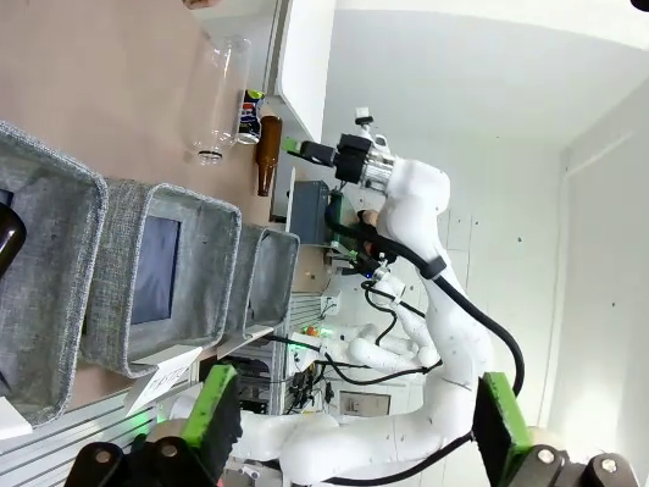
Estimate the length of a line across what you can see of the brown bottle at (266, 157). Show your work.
Actual span ≈ 19.8 cm
Endpoints: (260, 195), (273, 116)
Span in pixels = √((273 - 260)² + (195 - 116)²) = 80 px
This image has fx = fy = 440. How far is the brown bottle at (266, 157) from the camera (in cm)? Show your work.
Depth = focal length · actual span / span in pixels = 440 · 19.8 / 80 = 108.9 cm
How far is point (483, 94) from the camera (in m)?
2.779
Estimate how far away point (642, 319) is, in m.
2.096
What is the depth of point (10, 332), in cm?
33.7
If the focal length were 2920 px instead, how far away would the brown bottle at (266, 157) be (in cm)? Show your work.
Depth = focal length · actual span / span in pixels = 2920 · 19.8 / 80 = 722.7 cm
